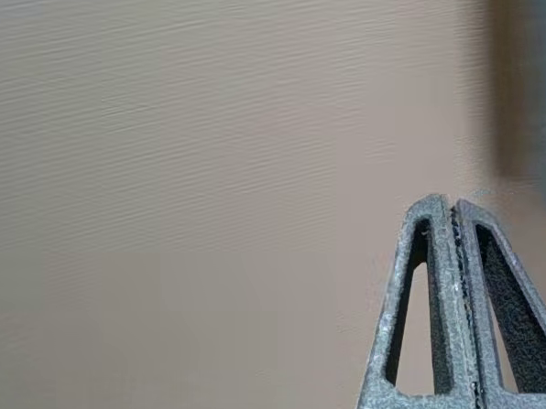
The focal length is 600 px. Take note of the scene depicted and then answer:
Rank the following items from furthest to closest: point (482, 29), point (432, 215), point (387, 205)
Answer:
1. point (387, 205)
2. point (482, 29)
3. point (432, 215)

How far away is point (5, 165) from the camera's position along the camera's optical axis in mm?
229

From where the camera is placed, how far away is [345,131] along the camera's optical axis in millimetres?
235

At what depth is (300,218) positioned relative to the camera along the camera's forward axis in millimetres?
249

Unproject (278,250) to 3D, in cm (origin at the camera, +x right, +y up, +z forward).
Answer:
(0.3, -1.9, 25.4)

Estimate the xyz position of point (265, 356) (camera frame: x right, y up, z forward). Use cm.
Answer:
(-0.3, -6.9, 27.7)

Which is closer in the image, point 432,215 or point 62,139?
point 432,215

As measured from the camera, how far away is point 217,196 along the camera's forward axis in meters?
0.241

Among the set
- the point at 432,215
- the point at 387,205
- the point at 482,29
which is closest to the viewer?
the point at 432,215

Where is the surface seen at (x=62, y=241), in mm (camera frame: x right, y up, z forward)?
(-76, -14, 242)

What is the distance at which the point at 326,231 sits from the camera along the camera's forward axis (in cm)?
25.3

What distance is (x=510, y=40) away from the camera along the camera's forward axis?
8.13 inches

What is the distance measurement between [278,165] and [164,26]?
0.204 ft

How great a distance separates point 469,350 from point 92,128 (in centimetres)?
17.9

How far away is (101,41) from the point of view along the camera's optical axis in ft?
0.706

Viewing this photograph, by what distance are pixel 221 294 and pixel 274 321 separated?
28 millimetres

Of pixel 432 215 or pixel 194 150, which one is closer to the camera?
pixel 432 215

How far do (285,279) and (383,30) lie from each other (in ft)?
0.360

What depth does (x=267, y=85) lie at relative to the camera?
0.225m

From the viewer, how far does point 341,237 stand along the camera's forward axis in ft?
0.836

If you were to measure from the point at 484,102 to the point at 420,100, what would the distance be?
0.026 metres

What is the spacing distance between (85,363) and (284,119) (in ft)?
0.434
